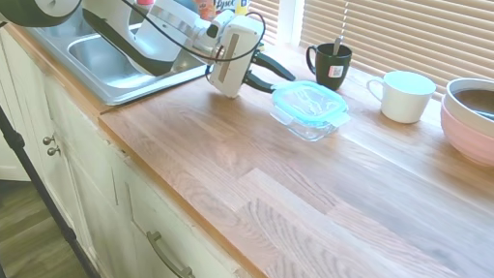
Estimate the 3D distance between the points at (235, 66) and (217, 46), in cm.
5.9
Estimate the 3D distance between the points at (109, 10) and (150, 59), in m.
0.158
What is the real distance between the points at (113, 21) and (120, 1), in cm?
3.9
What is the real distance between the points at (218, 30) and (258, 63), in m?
0.111
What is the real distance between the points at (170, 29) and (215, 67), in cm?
16.3
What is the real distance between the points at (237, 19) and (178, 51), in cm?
13.8
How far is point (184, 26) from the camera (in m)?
0.762
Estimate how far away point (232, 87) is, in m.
0.877
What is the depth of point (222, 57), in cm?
84.5
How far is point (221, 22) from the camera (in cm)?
78.4
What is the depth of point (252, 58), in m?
0.815
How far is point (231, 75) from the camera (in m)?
0.859
